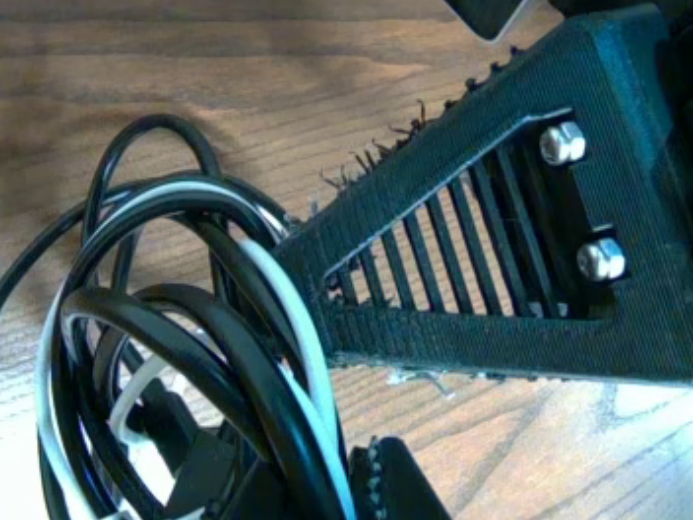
Let me check the distance from the spot at x=625, y=294 to the spot at x=50, y=115. Use centimetres. Number only.
=> 19.5
Let me check the distance from the spot at x=516, y=0 to the spot at x=276, y=383. Use centimetres. Number only.
=> 9.6
Let me check the distance from the spot at x=542, y=446 to the spot at x=569, y=408. Use centimetres. Number only.
=> 2.8
